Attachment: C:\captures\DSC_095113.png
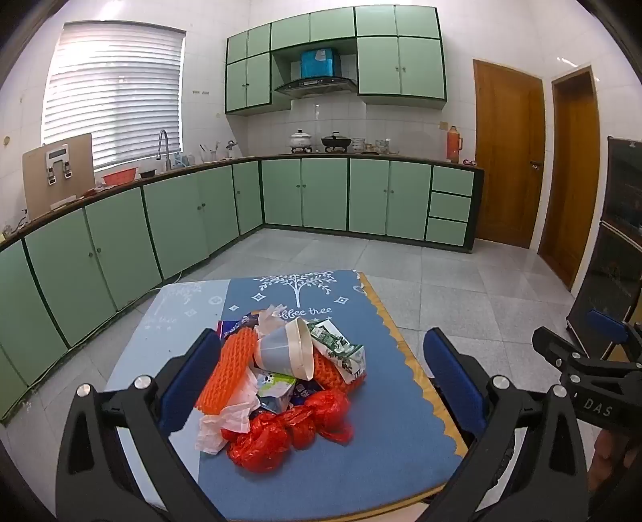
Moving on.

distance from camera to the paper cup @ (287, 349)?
304 millimeters
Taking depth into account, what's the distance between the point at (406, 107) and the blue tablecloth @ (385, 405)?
2599 millimeters
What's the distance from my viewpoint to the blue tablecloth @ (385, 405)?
295 millimeters
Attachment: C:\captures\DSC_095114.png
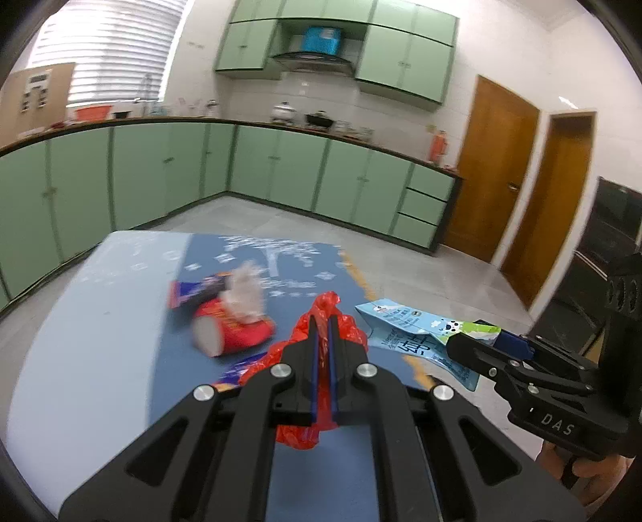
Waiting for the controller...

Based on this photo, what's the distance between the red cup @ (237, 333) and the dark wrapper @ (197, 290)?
76 millimeters
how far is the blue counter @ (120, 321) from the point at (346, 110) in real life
2583 millimeters
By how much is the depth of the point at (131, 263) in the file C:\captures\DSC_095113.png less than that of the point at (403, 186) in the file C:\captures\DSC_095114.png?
699 millimeters
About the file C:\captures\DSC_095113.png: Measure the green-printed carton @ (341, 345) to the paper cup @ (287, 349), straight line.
71 millimeters
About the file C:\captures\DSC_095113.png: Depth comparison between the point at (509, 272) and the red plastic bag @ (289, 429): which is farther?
the point at (509, 272)
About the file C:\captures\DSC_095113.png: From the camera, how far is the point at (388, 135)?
2228 millimeters
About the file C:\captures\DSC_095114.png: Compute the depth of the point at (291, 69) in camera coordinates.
2035 millimeters
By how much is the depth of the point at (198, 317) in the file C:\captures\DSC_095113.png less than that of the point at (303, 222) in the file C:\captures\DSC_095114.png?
1611 millimeters
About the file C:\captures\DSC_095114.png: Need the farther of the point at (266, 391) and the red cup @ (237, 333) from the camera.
the red cup @ (237, 333)
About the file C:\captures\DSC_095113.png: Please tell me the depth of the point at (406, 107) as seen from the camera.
2030 millimeters
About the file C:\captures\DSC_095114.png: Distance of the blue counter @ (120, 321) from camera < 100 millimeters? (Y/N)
N
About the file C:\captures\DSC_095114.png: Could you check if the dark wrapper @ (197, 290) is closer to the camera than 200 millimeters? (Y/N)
N
